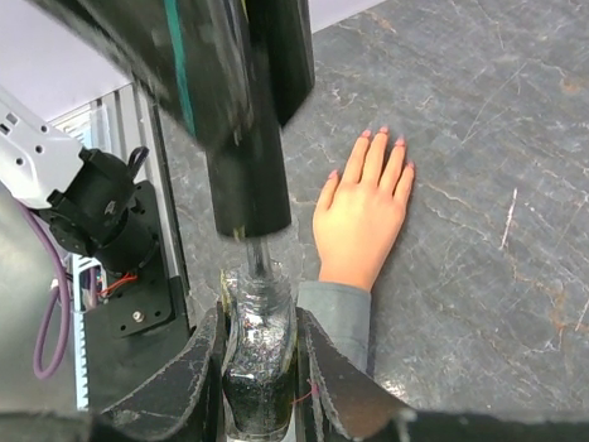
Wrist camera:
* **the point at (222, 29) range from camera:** 7.8 cm
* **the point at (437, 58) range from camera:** 59.5 cm
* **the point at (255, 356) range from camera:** 10.7 cm
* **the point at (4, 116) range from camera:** 37.7 cm
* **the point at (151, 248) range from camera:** 53.1 cm
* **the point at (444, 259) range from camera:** 45.2 cm
